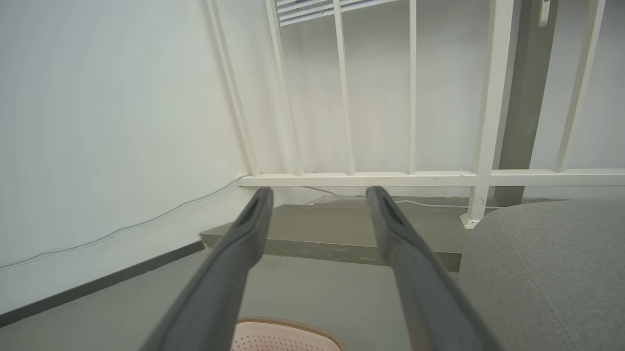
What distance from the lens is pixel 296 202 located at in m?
1.106

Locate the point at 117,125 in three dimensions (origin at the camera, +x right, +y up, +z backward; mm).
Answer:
(-609, 154, -729)

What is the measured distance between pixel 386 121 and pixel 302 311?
733 mm

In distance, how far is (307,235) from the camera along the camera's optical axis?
2.759 feet

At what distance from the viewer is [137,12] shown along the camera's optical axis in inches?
26.47

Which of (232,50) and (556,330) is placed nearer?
(556,330)

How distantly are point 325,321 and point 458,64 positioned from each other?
0.906 m

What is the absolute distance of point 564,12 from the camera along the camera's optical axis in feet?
2.028

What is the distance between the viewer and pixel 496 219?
1.375ft

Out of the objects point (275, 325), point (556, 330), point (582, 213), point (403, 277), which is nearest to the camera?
point (403, 277)

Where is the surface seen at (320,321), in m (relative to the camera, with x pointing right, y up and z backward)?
(0.020, -0.380, -0.611)

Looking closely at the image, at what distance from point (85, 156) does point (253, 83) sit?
0.583m

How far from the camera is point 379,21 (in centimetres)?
82.0

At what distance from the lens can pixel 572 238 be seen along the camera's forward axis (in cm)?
31.3

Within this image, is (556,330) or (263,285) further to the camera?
(263,285)

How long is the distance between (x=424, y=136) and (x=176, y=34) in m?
0.930

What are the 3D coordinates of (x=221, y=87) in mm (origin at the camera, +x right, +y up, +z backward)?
(-321, 307, -836)

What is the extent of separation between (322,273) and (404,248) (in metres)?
0.744

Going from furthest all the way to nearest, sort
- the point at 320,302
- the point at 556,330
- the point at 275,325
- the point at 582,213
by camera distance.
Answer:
the point at 320,302 → the point at 275,325 → the point at 582,213 → the point at 556,330

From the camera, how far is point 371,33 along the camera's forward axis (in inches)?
33.15

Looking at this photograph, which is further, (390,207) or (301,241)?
(301,241)

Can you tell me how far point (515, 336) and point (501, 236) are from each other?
0.500ft

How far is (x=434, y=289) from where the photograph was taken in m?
0.063
